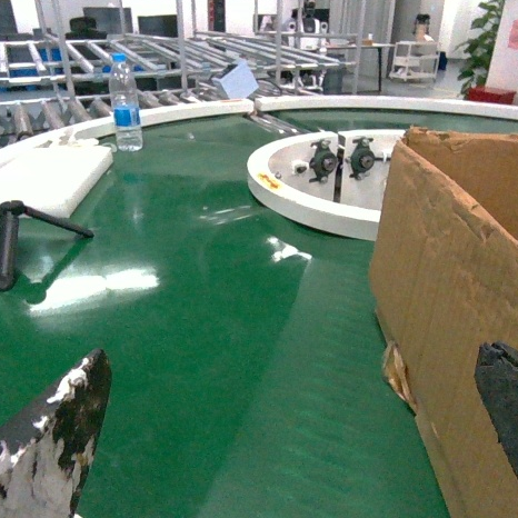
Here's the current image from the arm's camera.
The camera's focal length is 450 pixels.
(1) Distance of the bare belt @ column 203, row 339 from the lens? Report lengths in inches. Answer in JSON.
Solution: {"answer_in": 18.3}
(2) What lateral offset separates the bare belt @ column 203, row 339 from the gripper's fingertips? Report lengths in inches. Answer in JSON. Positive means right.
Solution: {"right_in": -2.5}
